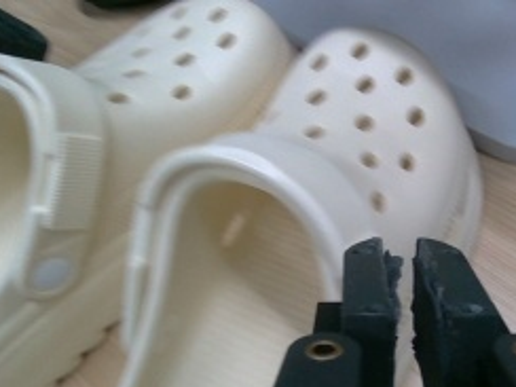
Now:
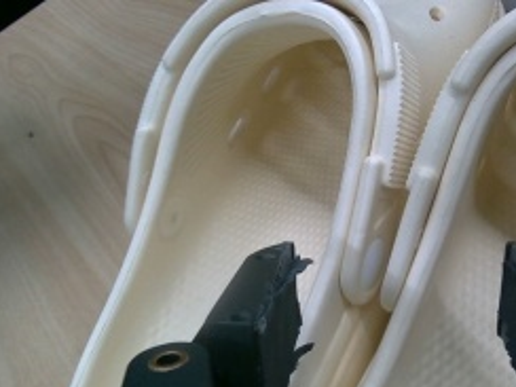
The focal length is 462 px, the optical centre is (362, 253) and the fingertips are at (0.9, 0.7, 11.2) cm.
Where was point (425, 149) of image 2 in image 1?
[136, 245]
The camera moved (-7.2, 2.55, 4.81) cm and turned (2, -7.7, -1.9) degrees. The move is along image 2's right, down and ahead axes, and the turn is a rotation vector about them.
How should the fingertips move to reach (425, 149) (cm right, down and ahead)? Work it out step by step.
In image 1: (136, 245)
Lens distortion: small
Without the rotation = (136, 245) rotated by (-2, 7.7, 1.9) degrees = (209, 255)
Disparity in x = 209 − 425 = -216 px
Pixels from centre = 209 − 362 = -153 px
Depth = (focal length × move right − pixels from centre × move ahead) / disparity = (462 × (-7.2) − (-153) × 4.81) / (-216) = (-3326.4 − (-735.93)) / (-216) = -2590.47 / (-216) = 12.0 cm
Right of the camera = (x − centre x) × depth / focal length = (425 − 362) × 12.0 / 462 = 1.6 cm
Down from the camera = (y − centre y) × depth / focal length = (149 − 253) × 12.0 / 462 = -2.7 cm
From the fingertips = (right, down, depth) − fingertips = (1.6, -2.7, 12.0) − (0.9, 0.7, 11.2) = (0.7, -3.4, 0.8) cm
Between the fingers? no
